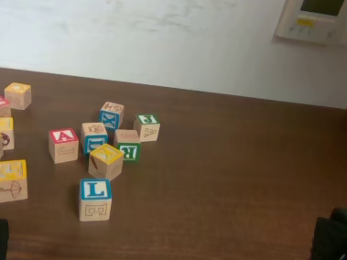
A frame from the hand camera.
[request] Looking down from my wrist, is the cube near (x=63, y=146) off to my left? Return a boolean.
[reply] true
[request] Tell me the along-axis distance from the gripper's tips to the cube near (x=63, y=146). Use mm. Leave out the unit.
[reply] 246
